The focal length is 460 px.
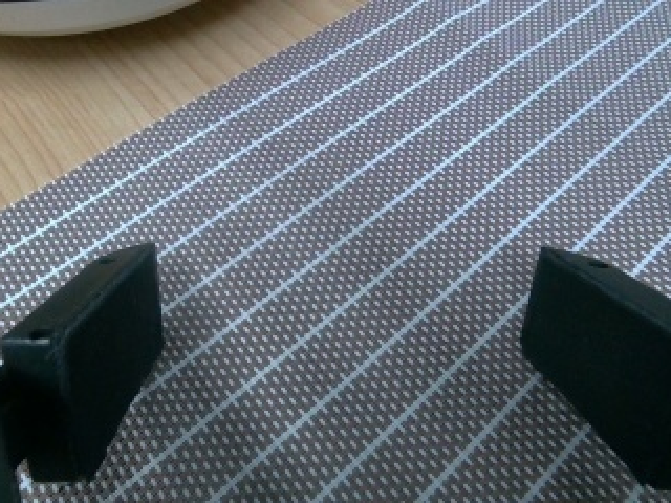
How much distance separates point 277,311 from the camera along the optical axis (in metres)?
0.104

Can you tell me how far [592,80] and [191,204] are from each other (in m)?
0.126

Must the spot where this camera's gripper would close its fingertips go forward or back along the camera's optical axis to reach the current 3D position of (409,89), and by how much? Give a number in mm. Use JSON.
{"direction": "forward", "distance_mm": 27}

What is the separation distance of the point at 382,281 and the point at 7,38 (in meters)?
0.144

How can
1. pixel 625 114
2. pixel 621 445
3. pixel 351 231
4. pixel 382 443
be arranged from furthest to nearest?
pixel 625 114
pixel 351 231
pixel 382 443
pixel 621 445

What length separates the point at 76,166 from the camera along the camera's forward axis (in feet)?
0.390

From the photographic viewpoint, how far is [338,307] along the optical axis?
10.6 cm

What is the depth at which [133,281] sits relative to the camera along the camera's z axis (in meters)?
0.074

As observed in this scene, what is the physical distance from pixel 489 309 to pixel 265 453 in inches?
2.33

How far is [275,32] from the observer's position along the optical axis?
0.148 meters

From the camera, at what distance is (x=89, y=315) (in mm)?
62

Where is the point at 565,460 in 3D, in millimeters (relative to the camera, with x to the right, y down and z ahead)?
(46, 42, 95)

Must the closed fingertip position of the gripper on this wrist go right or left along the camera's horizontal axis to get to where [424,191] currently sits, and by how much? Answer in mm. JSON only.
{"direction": "right", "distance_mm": 24}

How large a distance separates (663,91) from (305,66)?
10.9 cm

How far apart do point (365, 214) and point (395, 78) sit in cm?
5.1

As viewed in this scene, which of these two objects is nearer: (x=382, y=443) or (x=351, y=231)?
(x=382, y=443)

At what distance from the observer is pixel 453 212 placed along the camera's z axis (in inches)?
4.73

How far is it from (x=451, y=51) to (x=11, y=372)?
14.6 centimetres

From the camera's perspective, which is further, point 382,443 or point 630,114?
point 630,114

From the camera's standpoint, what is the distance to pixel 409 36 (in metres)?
0.151

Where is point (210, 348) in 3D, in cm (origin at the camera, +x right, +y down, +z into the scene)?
(-2.8, 2.2, 9.9)

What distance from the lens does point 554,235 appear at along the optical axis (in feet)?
0.391

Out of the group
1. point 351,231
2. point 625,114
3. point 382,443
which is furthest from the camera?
point 625,114

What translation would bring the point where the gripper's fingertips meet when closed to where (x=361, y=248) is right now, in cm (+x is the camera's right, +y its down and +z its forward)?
(0.7, -0.7, 0.1)

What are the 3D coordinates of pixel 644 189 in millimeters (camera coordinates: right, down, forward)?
(81, -16, 127)

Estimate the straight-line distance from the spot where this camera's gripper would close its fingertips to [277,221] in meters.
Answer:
0.020
